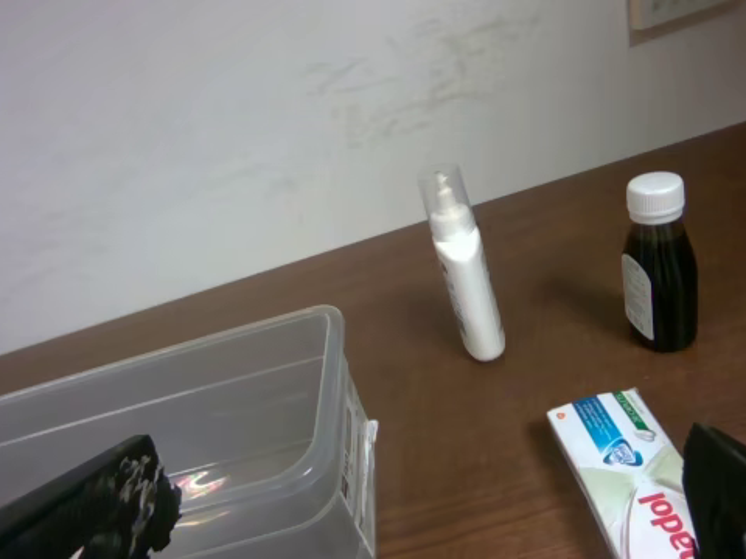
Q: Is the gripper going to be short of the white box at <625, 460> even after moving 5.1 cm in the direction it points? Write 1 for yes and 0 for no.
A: 1
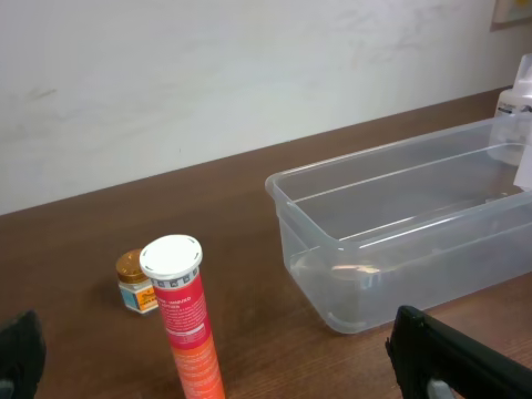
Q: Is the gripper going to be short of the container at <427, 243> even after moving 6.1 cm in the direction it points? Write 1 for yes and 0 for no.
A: 1
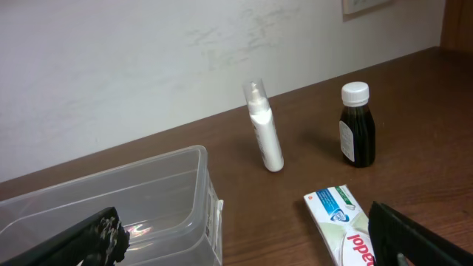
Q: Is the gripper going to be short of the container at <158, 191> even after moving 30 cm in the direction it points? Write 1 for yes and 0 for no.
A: 0
